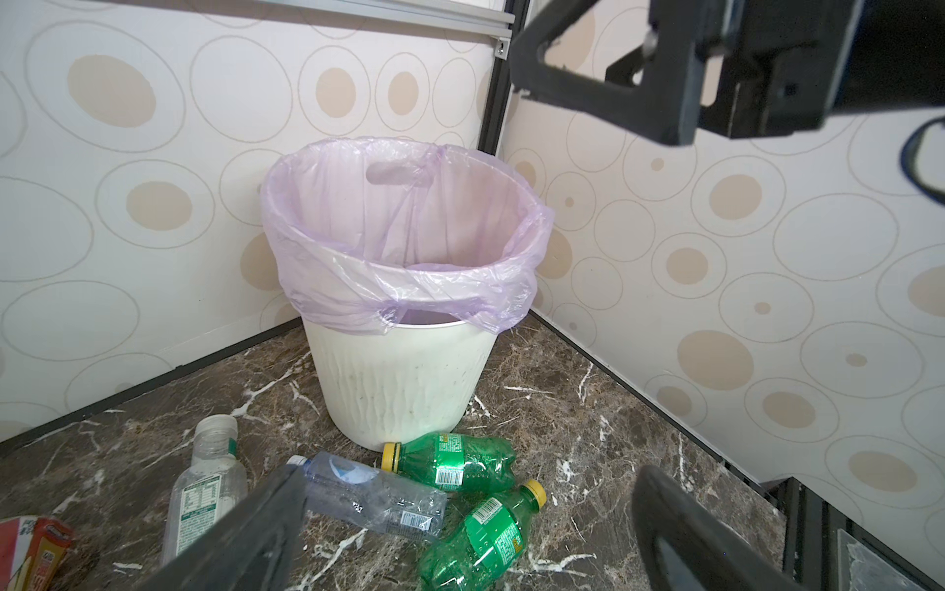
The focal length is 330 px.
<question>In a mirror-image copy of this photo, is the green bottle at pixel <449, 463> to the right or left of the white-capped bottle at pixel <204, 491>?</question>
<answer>Left</answer>
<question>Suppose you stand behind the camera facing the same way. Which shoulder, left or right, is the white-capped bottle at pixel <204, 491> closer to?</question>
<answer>Left</answer>
